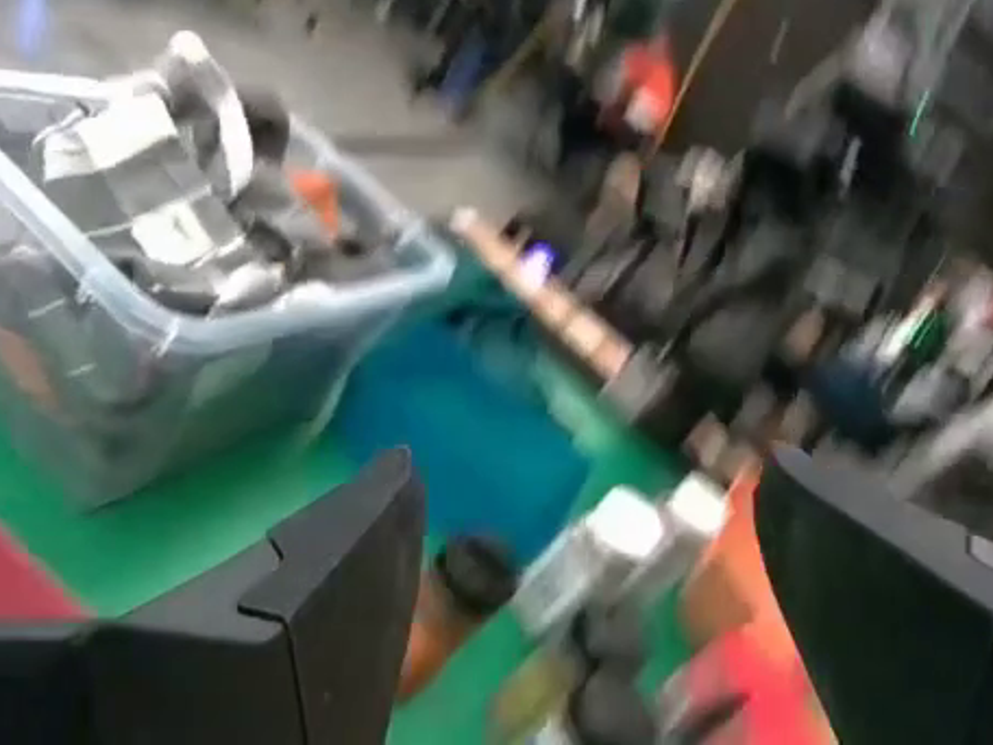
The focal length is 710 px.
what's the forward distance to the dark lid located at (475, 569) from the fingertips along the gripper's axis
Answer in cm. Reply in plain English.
About 19.9 cm.
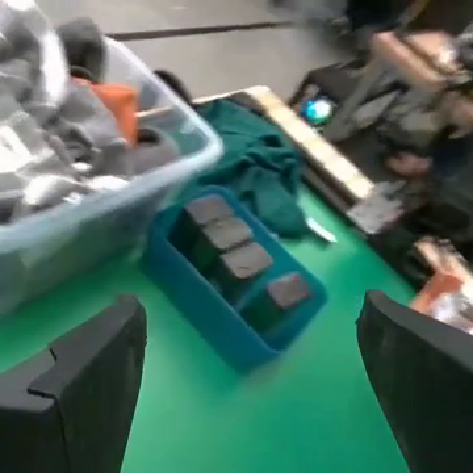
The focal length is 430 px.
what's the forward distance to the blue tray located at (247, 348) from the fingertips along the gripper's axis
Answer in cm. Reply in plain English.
About 25.5 cm.
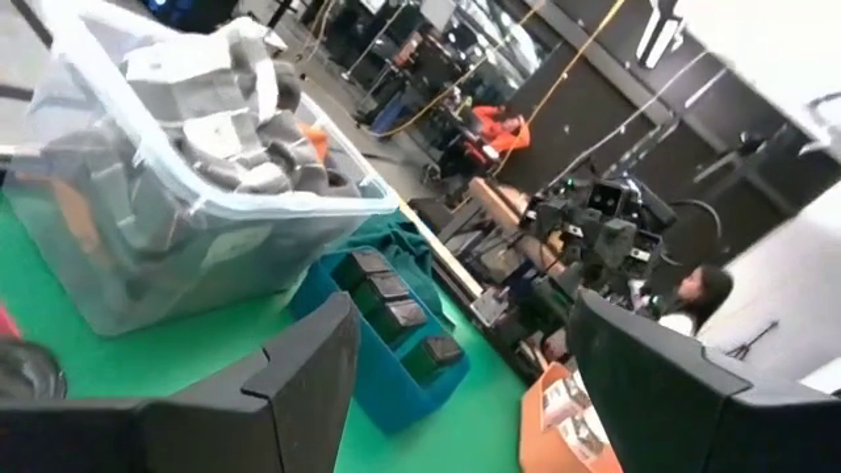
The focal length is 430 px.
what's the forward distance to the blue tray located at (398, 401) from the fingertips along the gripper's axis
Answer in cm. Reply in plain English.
About 22.3 cm.
